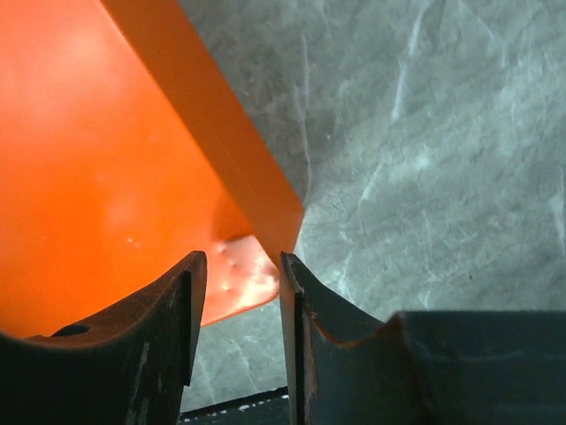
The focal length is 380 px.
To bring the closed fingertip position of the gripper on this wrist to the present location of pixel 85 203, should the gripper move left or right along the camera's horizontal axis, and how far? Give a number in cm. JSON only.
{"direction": "left", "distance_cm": 7.0}

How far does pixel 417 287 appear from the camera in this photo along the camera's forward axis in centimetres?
22.5

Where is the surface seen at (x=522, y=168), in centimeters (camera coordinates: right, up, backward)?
(11.3, 2.1, -18.8)

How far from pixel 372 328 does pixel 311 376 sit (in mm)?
15

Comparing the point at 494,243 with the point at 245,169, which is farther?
the point at 494,243

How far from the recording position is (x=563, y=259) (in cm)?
20.4

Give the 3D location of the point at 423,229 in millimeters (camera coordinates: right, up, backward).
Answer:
(74, -9, -210)

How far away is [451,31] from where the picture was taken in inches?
6.61

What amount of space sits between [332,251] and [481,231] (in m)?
0.078

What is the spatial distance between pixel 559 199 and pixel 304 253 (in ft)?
0.423

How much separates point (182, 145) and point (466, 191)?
5.56 inches

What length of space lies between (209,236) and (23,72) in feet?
0.313

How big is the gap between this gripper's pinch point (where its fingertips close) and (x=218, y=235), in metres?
0.014

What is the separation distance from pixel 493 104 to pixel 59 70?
0.182 meters

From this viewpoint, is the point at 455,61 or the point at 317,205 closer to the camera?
the point at 455,61

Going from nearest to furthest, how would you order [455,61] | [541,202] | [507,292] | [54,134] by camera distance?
[54,134] < [455,61] < [541,202] < [507,292]

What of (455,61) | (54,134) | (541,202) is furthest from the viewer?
(541,202)

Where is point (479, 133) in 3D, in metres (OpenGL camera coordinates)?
(0.091, 0.037, -0.184)

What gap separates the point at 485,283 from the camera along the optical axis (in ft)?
0.712

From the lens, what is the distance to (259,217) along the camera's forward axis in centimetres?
15.9

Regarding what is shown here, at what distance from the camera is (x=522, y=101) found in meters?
0.175

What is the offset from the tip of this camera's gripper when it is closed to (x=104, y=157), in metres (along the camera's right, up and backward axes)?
(-0.056, 0.040, -0.001)

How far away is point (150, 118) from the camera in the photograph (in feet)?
0.454

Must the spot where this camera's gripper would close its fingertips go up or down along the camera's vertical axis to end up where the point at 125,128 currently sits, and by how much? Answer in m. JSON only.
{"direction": "up", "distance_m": 0.050}

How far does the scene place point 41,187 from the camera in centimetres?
16.2

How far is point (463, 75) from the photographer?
175mm
